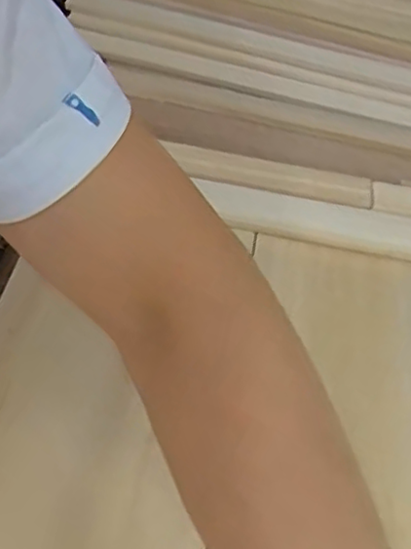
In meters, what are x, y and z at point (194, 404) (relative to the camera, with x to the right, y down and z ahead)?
(-0.004, 0.045, 0.238)

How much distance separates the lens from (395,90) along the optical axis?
58.2cm

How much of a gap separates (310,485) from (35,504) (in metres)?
0.171

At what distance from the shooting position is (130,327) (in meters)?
0.247

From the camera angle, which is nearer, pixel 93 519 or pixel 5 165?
pixel 5 165

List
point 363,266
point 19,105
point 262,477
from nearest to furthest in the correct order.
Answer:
point 19,105 < point 262,477 < point 363,266

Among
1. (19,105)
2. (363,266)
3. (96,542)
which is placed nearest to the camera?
(19,105)

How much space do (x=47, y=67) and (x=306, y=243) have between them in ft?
0.945

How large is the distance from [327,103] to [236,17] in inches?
5.02

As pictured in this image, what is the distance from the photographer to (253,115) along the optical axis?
1.864 ft

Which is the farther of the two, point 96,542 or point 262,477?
point 96,542

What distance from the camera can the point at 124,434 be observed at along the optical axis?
0.360 metres

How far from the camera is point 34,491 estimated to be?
0.350 m

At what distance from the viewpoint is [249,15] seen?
617 millimetres

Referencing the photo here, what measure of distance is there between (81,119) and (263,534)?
0.152 metres

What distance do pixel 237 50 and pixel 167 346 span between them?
43.4 centimetres

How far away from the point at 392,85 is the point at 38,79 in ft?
1.459

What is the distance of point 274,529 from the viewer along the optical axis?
0.757 ft

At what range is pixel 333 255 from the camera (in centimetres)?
47.3

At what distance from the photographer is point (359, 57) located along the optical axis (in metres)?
0.594

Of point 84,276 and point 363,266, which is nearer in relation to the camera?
point 84,276

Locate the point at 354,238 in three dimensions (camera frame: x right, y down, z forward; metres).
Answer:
(0.107, -0.027, 0.481)

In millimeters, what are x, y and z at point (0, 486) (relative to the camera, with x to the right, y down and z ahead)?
(-107, 109, 351)
